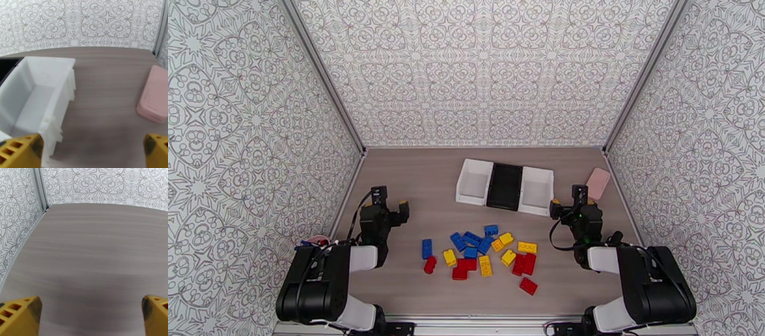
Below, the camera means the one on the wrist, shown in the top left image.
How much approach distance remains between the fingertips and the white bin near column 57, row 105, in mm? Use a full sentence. Projected onto the approach axis, the distance from the fingertips to the white bin near column 57, row 105 comes to 57 millimeters.
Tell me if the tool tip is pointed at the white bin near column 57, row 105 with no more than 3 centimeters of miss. No
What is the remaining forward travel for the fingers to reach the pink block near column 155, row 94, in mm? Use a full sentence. The along-axis distance from the fingertips to the pink block near column 155, row 94 works out to 126 millimeters.
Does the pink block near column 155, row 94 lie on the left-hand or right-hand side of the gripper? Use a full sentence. Relative to the end effector, the pink block near column 155, row 94 falls on the right.
